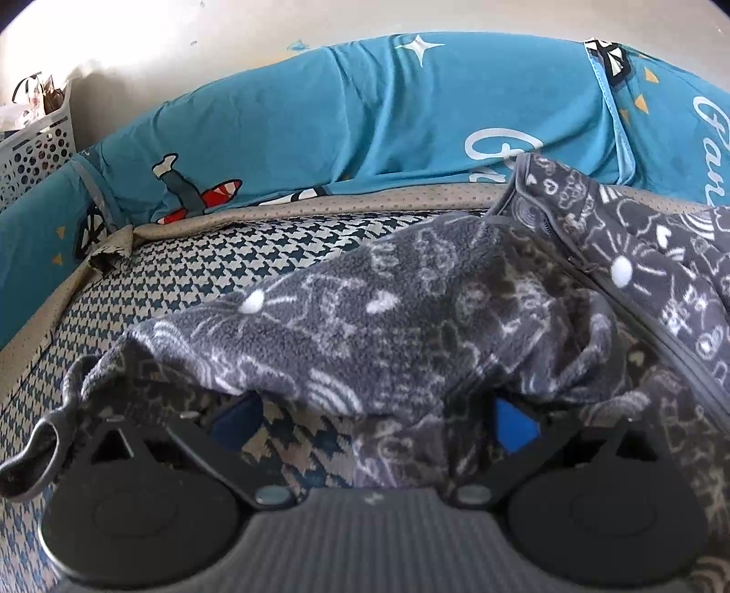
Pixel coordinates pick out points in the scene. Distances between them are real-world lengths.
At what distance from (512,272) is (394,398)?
73 mm

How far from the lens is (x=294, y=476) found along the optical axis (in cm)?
14.8

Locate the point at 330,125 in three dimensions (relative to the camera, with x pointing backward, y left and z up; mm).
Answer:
(-307, 44, 192)

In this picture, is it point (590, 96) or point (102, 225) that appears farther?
point (102, 225)

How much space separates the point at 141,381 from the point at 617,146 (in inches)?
16.98

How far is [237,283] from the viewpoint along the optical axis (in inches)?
10.38

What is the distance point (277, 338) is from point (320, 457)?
0.066 m

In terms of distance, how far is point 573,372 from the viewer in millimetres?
111

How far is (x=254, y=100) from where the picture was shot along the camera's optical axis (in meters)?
0.304

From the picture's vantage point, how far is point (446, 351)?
0.121 metres

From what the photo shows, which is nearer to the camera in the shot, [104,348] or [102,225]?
[104,348]

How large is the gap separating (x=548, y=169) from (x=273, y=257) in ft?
0.766

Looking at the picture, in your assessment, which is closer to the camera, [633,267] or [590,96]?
[633,267]

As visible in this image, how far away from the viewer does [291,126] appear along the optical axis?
313 mm

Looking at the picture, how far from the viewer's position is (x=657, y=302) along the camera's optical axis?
0.478 ft

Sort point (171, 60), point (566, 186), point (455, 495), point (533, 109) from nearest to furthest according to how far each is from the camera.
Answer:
point (455, 495) < point (566, 186) < point (533, 109) < point (171, 60)

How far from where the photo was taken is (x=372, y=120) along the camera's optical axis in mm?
298

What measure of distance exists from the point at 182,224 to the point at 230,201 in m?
0.066

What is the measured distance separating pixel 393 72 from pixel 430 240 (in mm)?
235

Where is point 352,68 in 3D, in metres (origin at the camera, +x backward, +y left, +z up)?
(-0.274, 0.020, 0.244)

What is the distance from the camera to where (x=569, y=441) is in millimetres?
75

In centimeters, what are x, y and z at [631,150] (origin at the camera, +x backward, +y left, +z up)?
(-23.6, -25.7, 16.3)

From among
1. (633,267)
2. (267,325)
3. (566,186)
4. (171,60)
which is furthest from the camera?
(171,60)
